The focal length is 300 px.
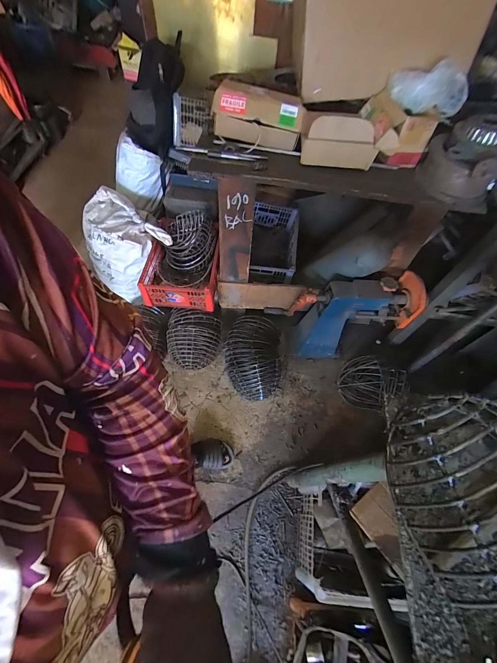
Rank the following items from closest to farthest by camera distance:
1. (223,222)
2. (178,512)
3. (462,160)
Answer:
(178,512) < (462,160) < (223,222)

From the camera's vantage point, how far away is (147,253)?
1332 millimetres

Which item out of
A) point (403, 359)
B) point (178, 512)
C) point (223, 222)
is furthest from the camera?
point (403, 359)

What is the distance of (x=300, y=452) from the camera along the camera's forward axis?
48.01 inches

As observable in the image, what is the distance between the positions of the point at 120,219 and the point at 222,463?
3.687 feet

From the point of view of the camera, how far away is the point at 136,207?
1458mm

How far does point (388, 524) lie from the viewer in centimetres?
85.8

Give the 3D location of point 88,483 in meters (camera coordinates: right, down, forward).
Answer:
(-0.141, 0.134, 0.262)

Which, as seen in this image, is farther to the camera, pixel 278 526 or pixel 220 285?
pixel 220 285

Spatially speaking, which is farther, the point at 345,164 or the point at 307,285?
the point at 307,285

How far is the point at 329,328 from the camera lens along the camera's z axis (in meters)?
1.28

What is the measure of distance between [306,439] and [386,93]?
4.168 feet

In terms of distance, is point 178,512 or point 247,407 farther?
point 247,407

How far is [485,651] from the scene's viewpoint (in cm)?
30.6

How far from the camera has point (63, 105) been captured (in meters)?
2.08

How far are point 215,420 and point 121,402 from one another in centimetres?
103.6

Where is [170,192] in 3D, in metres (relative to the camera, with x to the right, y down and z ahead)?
(-0.384, -0.687, 1.468)

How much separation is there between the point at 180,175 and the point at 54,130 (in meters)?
1.38

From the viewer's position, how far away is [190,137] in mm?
1362

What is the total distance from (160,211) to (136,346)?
1.41 meters

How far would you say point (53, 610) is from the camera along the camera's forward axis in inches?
8.65

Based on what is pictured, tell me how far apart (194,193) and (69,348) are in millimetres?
1426

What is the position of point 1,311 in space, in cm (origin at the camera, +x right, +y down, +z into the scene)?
(-13.3, -1.1, 16.0)
